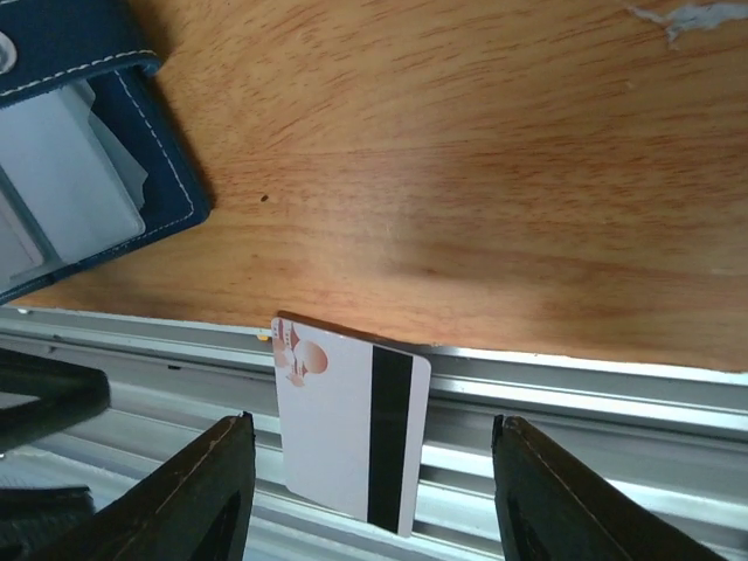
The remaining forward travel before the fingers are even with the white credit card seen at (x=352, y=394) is 0.046 metres.
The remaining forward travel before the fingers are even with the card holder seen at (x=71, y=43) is 0.044 metres.
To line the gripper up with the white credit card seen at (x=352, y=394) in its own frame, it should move 0.007 metres left and 0.027 metres down.
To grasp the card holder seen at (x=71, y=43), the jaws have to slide left.
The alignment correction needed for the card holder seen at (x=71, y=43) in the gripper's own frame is 0.069 metres left and 0.075 metres up.
